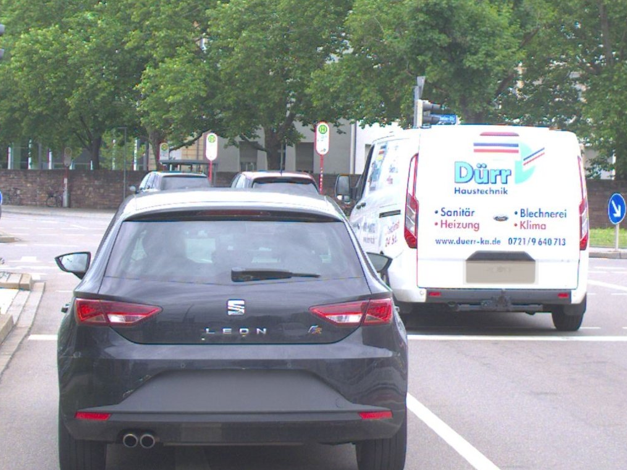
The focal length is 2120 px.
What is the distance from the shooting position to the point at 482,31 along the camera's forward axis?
7291cm

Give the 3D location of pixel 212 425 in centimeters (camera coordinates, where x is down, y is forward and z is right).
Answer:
(85, 947, -45)

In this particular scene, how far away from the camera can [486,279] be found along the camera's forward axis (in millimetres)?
19363

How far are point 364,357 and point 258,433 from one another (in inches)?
23.0

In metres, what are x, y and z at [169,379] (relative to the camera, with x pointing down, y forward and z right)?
(0.64, 9.45, -0.64)

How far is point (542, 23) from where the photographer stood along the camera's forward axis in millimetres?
75191

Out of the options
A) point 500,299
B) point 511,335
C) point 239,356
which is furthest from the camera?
point 511,335

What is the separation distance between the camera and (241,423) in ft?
30.3

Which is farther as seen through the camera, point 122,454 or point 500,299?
point 500,299

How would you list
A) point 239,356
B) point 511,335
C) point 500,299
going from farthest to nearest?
point 511,335 → point 500,299 → point 239,356

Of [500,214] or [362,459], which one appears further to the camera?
[500,214]

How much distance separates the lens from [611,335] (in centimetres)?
2059

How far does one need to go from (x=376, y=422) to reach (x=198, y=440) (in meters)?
0.81

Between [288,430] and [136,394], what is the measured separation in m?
0.72

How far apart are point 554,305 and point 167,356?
1031cm

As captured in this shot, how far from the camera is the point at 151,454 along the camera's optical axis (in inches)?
372

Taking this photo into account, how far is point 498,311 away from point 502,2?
53603 mm

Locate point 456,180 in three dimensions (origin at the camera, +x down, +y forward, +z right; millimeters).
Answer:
(-502, 19395, 1315)

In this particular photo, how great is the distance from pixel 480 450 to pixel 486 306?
23.4 ft

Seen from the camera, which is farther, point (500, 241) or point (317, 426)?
point (500, 241)

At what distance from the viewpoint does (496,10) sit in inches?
2848

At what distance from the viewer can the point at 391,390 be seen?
9532 millimetres

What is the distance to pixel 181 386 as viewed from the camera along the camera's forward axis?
940 cm
